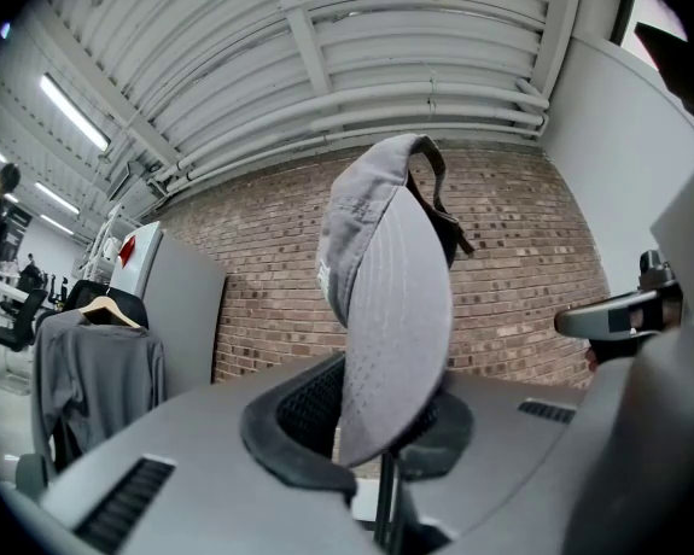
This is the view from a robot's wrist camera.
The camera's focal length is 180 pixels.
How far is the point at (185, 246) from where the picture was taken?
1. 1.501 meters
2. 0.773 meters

2. 0.773 meters

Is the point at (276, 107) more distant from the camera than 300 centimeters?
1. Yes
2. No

2. No

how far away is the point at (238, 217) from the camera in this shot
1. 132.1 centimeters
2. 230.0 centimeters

1. 132.1 centimeters

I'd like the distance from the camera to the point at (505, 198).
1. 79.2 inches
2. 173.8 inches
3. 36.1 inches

3. 36.1 inches

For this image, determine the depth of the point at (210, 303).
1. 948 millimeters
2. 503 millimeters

1. 948 millimeters

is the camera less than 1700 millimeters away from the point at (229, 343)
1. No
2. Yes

2. Yes

